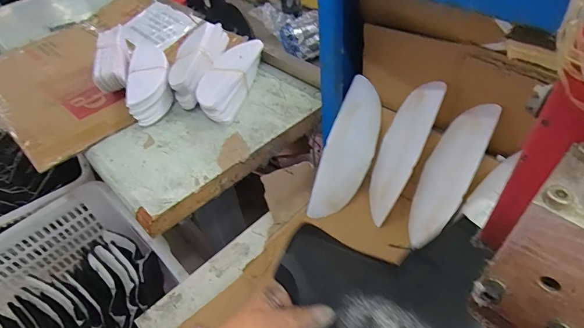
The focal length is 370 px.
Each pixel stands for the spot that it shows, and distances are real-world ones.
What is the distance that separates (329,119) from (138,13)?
0.801 metres

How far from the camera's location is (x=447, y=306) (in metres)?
0.307

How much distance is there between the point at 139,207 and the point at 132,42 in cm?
51.3

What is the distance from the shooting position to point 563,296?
0.397 ft

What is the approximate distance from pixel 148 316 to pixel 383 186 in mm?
372

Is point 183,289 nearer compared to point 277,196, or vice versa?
point 183,289

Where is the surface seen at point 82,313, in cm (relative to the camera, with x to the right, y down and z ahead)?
(-37.9, 27.0, 66.8)

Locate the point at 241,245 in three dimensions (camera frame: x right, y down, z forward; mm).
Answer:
(-76, 123, 562)

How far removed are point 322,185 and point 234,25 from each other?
19.30 inches

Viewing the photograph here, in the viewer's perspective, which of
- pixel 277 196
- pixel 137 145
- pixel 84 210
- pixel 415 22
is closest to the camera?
pixel 415 22

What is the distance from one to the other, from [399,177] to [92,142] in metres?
0.547

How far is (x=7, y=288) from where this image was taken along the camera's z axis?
2.563 feet

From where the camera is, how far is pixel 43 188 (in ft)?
2.999

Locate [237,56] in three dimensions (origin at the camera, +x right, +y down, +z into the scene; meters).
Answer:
(-0.112, -0.223, 0.764)

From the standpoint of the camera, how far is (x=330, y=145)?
555 millimetres

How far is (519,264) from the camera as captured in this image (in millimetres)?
127

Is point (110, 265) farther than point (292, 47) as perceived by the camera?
No

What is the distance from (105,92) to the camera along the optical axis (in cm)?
76.9

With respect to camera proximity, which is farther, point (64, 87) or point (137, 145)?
point (64, 87)

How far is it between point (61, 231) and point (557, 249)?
0.918 m

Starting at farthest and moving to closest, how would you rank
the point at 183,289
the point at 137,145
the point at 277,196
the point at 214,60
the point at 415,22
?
1. the point at 214,60
2. the point at 137,145
3. the point at 277,196
4. the point at 183,289
5. the point at 415,22

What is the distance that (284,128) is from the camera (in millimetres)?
662

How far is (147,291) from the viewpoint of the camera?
700 millimetres
